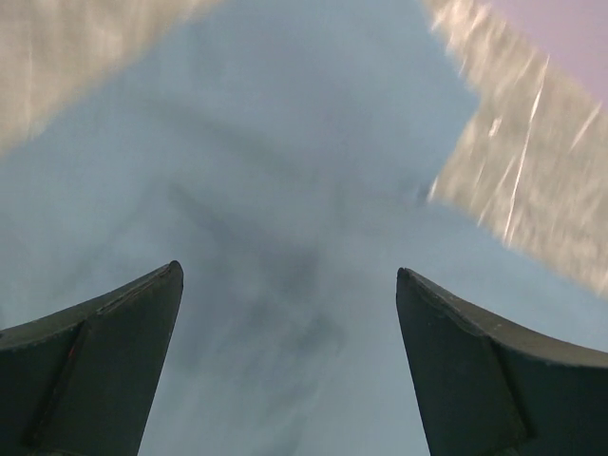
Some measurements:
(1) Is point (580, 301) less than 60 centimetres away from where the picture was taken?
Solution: Yes
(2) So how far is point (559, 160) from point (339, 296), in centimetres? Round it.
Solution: 28 centimetres
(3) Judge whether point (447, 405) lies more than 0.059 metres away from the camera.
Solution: Yes
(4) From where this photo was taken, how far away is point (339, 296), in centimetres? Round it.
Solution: 30 centimetres
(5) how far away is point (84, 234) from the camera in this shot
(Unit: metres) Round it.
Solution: 0.23 metres
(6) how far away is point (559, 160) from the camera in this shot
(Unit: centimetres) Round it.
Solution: 38 centimetres
